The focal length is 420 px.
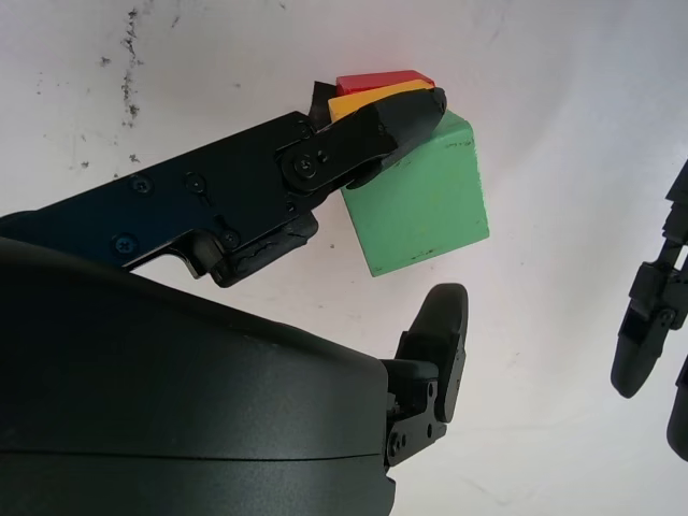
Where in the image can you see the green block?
[419,199]

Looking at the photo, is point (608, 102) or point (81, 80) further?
point (608, 102)

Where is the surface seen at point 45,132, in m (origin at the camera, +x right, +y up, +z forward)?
(-0.184, 0.076, 0.251)

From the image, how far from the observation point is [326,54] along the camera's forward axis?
0.821 feet

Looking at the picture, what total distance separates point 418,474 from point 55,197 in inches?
17.53

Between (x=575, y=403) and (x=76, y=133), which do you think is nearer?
(x=76, y=133)

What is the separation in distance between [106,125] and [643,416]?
1.952 ft

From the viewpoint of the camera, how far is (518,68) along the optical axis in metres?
0.267

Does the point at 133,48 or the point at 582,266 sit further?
the point at 582,266

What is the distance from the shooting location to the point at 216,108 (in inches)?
10.15

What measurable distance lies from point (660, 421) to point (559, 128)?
408mm

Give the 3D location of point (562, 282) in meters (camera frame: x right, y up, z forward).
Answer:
(0.181, -0.020, 0.363)

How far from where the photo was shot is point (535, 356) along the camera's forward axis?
40.6cm

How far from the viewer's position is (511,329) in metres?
0.384

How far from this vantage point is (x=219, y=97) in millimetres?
255

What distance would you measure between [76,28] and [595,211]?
0.365 m

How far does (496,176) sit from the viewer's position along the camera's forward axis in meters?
0.304

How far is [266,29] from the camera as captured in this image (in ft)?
0.786
